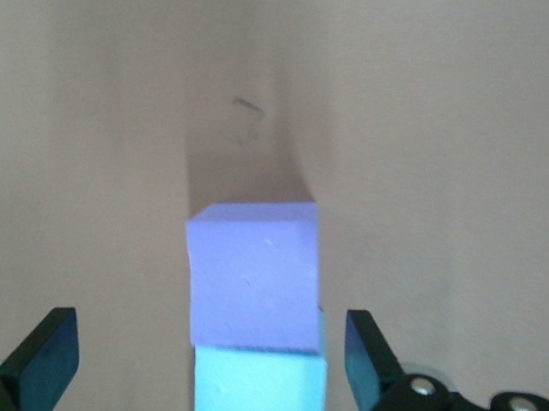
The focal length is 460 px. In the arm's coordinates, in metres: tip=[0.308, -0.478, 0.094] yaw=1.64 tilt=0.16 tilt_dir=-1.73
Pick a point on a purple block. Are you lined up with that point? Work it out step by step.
Purple block: pixel (253, 251)
Spot straight below the gripper: (232, 295)
Error right in the image ≈ 0.010 m
Error up in the image ≈ 0.020 m
Image right, in the arm's axes = (cos(yaw), sin(yaw)) = (cos(1.64), sin(1.64)) = (-0.069, 0.998)
Image up, in the arm's axes = (-sin(yaw), cos(yaw)) = (-0.998, -0.069)
Move = error right × image right + error up × image up = 0.010 × (-0.069, 0.998) + 0.020 × (-0.998, -0.069) = (-0.021, 0.009) m
Goal = tip + move = (0.308, -0.478) + (-0.021, 0.009) = (0.287, -0.469) m
Length of the move = √((-0.021)² + 0.009²) = 0.023 m
Lined up (within 0.02 m)? 0.023 ≥ 0.02, so no
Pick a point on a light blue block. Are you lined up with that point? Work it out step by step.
Light blue block: pixel (253, 393)
Spot straight below the gripper: (232, 295)
Error right in the image ≈ 0.009 m
Error up in the image ≈ -0.046 m
Image right, in the arm's axes = (cos(yaw), sin(yaw)) = (cos(1.64), sin(1.64)) = (-0.069, 0.998)
Image up, in the arm's axes = (-sin(yaw), cos(yaw)) = (-0.998, -0.069)
Move = error right × image right + error up × image up = 0.009 × (-0.069, 0.998) + (-0.046) × (-0.998, -0.069) = (0.045, 0.012) m
Goal = tip + move = (0.308, -0.478) + (0.045, 0.012) = (0.353, -0.466) m
Length of the move = √(0.045² + 0.012²) = 0.047 m
Lined up (within 0.02 m)? 0.047 ≥ 0.02, so no
